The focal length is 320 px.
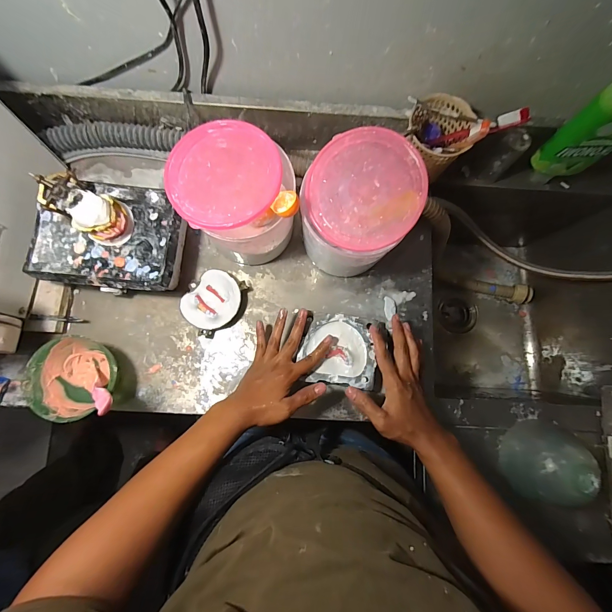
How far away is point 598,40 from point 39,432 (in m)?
1.941

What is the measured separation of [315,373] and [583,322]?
641 mm

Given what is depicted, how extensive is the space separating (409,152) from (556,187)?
0.410 meters

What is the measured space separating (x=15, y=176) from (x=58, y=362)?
283 mm

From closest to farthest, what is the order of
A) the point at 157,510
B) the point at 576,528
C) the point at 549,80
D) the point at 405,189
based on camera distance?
the point at 157,510 < the point at 405,189 < the point at 549,80 < the point at 576,528

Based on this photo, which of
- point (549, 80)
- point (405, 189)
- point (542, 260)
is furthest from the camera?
point (542, 260)

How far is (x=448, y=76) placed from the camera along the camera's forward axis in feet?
1.555

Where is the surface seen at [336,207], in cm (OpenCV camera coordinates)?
(4.1, -13.4, 42.7)

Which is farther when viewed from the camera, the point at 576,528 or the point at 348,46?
the point at 576,528

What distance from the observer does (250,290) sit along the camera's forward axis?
568 millimetres

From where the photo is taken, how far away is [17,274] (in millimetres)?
483

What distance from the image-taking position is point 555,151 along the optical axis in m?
0.513

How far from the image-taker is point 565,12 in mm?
386

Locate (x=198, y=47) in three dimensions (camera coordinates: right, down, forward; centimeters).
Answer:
(-15.4, -36.9, 45.1)

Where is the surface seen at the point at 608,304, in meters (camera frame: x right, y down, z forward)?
(0.611, -0.002, 0.636)

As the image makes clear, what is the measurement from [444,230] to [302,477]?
19.13 inches

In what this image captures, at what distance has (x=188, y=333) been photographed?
55.0cm

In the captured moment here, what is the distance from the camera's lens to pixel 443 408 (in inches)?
21.34

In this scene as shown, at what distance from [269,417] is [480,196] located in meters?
0.696

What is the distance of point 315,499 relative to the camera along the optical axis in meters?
0.338

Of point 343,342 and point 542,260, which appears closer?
point 343,342

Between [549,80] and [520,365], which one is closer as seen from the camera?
[549,80]

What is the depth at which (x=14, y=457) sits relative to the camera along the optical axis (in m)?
1.264
